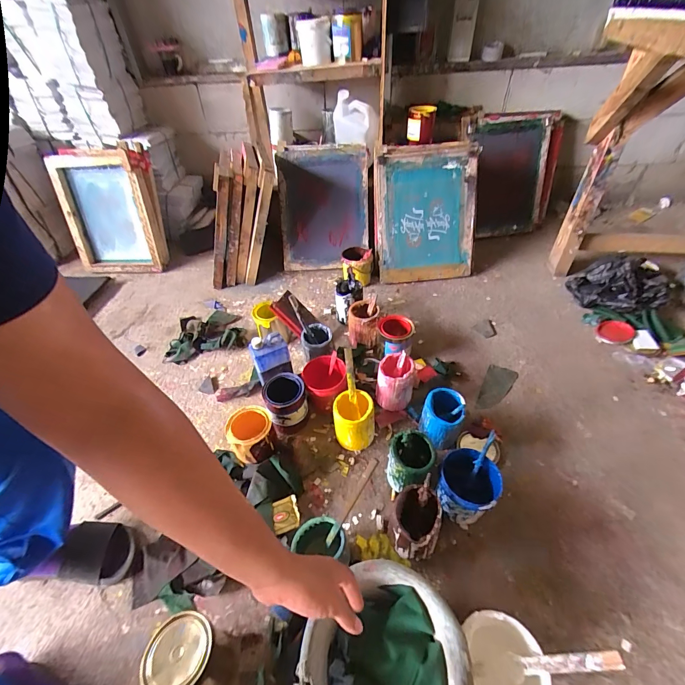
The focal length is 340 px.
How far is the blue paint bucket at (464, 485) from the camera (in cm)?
77.6
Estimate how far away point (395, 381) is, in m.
0.939
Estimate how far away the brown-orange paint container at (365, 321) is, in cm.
117.1
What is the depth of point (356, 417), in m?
0.857
